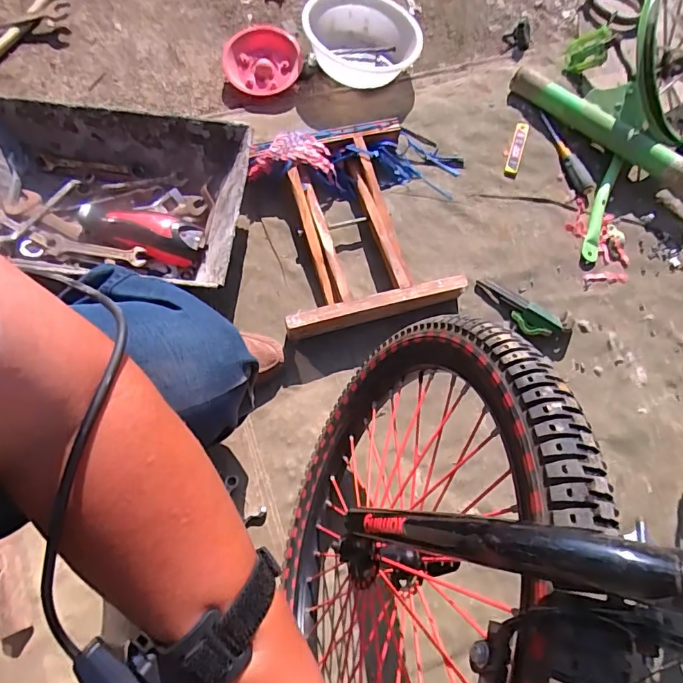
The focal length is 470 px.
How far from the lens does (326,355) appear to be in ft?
2.641

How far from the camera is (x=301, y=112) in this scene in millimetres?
1053

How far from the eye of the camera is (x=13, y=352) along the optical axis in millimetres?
197

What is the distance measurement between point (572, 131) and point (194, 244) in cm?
77.9

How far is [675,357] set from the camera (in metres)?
0.822

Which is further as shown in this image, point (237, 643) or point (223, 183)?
point (223, 183)

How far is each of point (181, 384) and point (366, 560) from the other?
26.2cm

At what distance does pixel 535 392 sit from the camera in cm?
33.8

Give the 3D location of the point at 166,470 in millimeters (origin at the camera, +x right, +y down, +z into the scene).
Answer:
(-91, 67, 246)

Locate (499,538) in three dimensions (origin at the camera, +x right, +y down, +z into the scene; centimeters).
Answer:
(8.8, 10.9, 26.2)

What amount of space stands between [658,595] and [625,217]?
85.4cm

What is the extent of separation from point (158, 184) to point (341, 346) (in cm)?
45.6

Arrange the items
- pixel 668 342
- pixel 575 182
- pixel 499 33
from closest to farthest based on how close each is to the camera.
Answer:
pixel 668 342, pixel 575 182, pixel 499 33

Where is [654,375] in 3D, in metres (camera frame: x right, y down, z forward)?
(0.538, 0.058, 0.811)

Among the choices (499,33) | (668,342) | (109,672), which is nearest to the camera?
(109,672)

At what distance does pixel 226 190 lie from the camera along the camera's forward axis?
2.696ft

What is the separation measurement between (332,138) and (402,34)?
0.312m

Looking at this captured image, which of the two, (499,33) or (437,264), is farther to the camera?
(499,33)

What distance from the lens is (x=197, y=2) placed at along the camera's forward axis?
3.847 ft

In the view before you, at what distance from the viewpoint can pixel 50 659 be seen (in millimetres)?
627

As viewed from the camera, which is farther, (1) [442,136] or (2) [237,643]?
(1) [442,136]

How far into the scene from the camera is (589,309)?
847 millimetres

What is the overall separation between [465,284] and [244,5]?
0.860 metres
